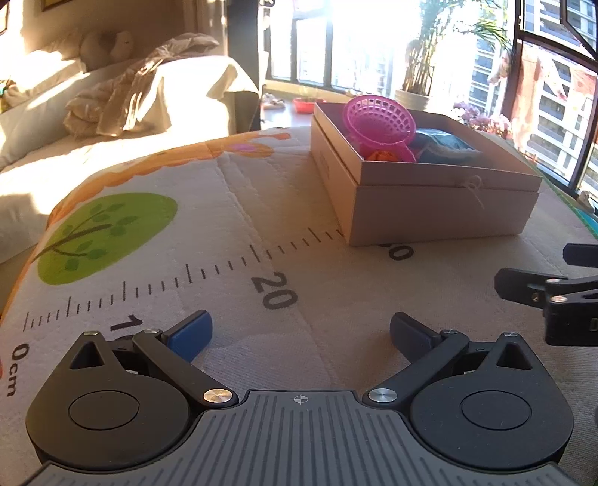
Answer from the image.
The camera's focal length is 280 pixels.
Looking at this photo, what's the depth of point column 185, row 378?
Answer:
approximately 6.6 centimetres
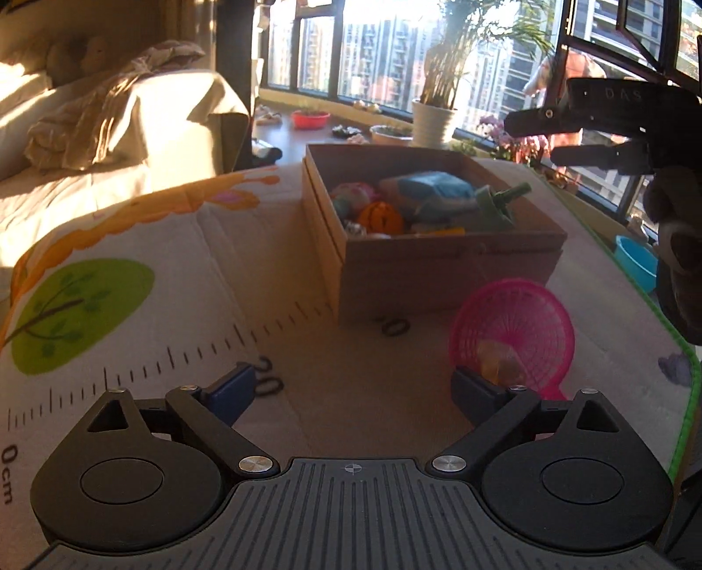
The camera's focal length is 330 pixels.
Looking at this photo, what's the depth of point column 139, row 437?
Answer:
approximately 6.2 centimetres
